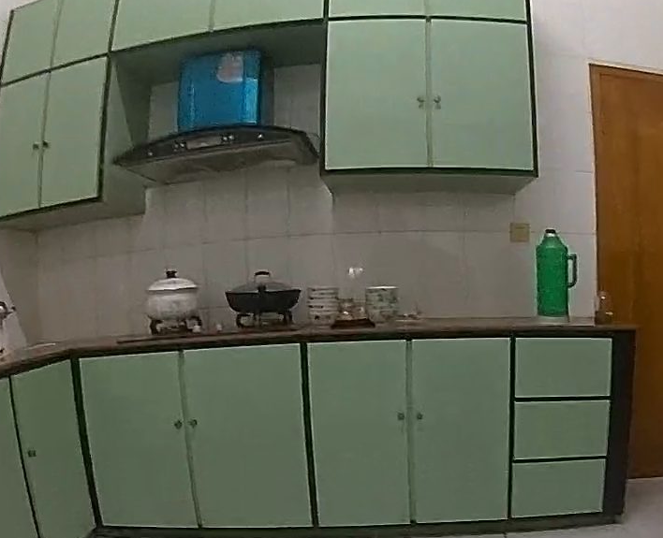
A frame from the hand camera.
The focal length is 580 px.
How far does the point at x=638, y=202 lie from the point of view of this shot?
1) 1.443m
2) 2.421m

2)

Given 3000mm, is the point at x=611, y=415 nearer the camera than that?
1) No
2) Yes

2)

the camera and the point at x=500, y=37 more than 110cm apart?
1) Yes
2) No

1)

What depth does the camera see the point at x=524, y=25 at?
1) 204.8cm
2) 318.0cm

1)

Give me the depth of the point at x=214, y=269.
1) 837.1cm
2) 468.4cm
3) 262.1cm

3)

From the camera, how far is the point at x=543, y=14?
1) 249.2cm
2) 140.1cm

1)

